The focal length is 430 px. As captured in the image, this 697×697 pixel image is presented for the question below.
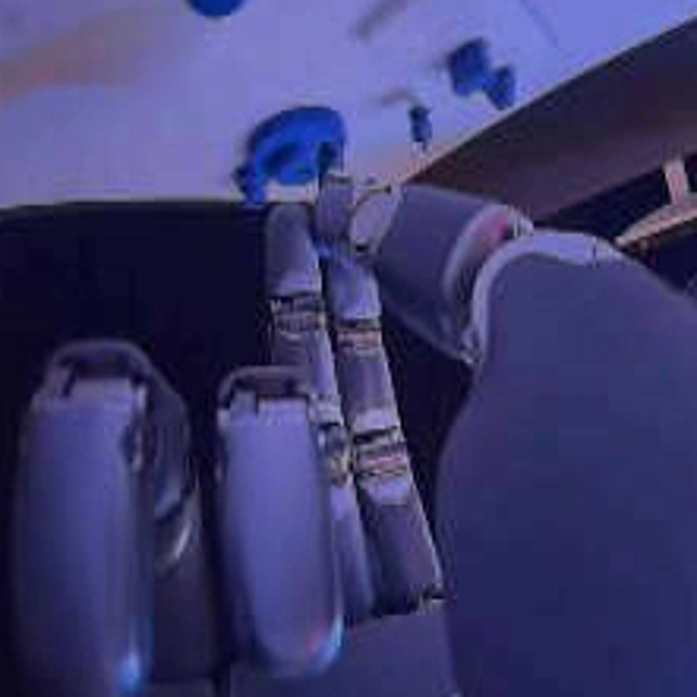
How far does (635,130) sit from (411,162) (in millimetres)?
276

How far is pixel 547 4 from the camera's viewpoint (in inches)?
6.76

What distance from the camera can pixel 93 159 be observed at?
20.1 centimetres

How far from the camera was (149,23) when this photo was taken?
13.6cm

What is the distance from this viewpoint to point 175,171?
0.25m

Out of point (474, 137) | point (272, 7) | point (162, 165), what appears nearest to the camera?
point (272, 7)

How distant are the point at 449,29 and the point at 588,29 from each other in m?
0.09

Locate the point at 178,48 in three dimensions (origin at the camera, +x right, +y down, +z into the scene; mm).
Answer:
(-74, -96, 156)

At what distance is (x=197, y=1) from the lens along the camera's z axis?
0.08 meters

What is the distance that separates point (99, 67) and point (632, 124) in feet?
1.51

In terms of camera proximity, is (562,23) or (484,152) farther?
(484,152)

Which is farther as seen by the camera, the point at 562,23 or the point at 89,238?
the point at 89,238

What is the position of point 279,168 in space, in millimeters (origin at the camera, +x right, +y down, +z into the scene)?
(-44, -86, 251)

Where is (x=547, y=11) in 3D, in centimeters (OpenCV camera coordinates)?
(9.4, -14.1, 17.7)

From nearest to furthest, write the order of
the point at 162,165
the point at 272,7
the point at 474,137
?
1. the point at 272,7
2. the point at 162,165
3. the point at 474,137

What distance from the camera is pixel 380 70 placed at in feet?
0.70

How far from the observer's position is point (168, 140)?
0.22m

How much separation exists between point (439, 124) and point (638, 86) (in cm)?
18.4

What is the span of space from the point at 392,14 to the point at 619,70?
204mm

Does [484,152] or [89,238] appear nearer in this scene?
[89,238]

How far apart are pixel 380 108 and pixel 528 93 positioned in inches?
4.35

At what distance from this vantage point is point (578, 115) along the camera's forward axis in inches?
12.74

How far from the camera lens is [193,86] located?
0.600 feet
